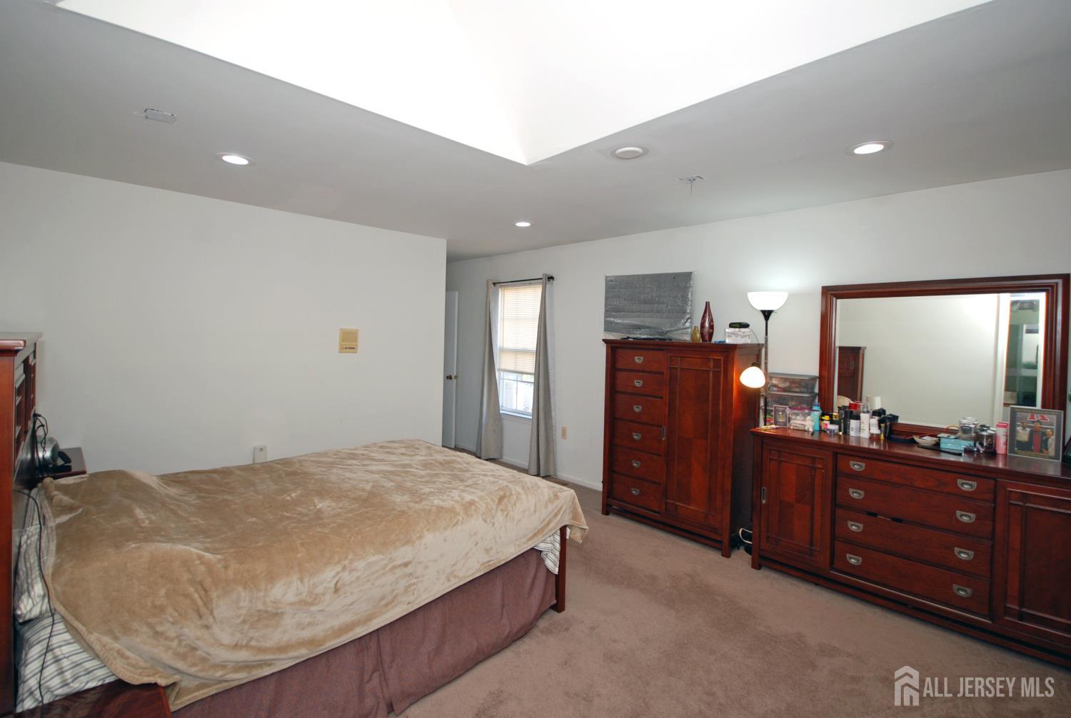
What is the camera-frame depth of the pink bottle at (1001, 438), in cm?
241.4
